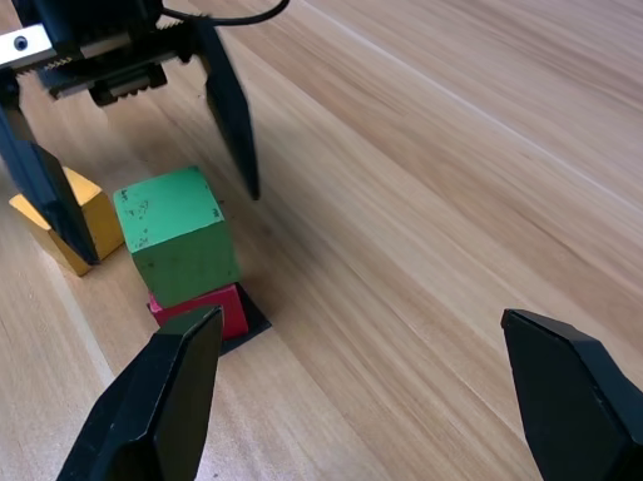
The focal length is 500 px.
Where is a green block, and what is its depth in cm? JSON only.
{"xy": [173, 224], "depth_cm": 20.4}
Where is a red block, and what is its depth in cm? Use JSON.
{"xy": [232, 322], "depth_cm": 25.0}
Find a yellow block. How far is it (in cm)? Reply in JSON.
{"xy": [95, 206], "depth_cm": 27.8}
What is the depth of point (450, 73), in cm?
39.6
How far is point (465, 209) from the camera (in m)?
0.307
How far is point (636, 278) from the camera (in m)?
0.269
